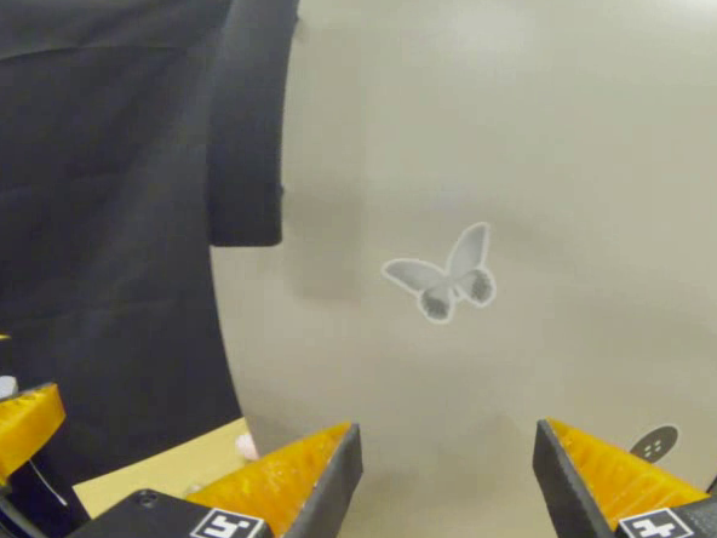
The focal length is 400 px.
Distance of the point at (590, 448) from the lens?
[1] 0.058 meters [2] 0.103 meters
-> 2
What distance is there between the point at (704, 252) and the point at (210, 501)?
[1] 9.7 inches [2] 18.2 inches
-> 1
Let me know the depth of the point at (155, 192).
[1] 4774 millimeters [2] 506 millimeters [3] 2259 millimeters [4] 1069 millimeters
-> 2
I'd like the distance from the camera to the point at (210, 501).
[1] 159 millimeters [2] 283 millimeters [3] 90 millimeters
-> 3
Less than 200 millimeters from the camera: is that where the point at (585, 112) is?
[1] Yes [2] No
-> 1
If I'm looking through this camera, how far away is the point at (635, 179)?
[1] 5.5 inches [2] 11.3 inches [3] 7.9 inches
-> 1
